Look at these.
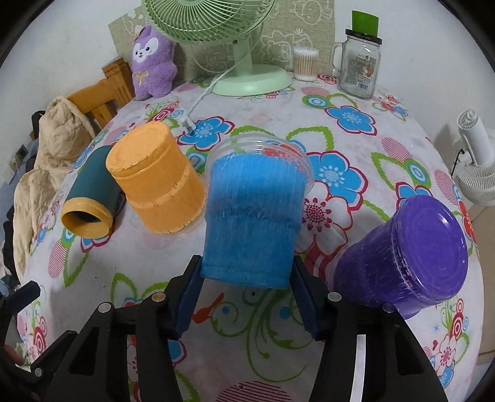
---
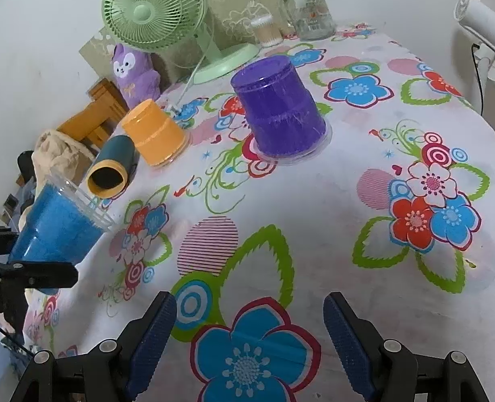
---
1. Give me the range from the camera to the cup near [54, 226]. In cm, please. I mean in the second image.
It's 13.2 centimeters away.
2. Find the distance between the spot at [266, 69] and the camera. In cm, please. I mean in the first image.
Looks like 32.1 centimeters.
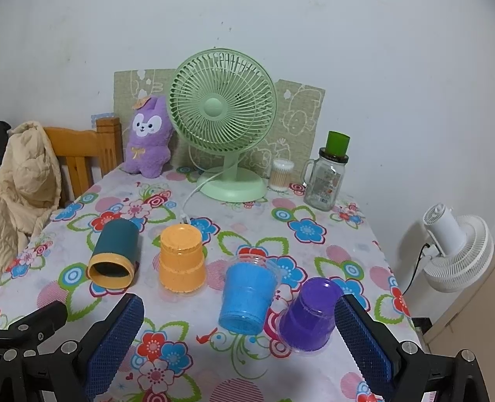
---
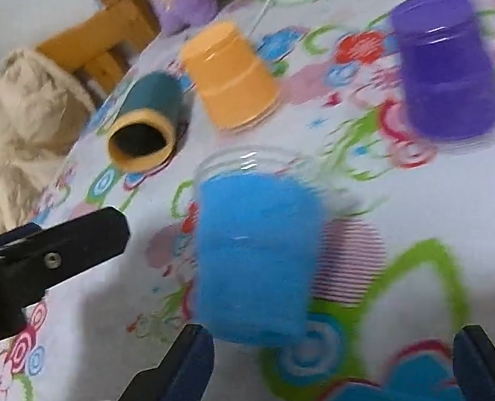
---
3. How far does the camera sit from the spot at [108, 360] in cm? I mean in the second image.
Somewhere near 5.7 centimeters.
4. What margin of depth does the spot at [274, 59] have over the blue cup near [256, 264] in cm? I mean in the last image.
The gap is 23.5 centimeters.
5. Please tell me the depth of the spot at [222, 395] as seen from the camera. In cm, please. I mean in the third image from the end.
It's roughly 11.5 centimeters from the lens.
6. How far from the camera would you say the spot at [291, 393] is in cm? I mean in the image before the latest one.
The spot at [291, 393] sits about 19.5 centimeters away.
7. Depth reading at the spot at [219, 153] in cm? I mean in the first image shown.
11.0 centimeters or so.
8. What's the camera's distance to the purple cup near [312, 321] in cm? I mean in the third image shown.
Roughly 22.2 centimeters.
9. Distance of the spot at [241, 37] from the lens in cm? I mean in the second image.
Its depth is about 55.1 centimeters.
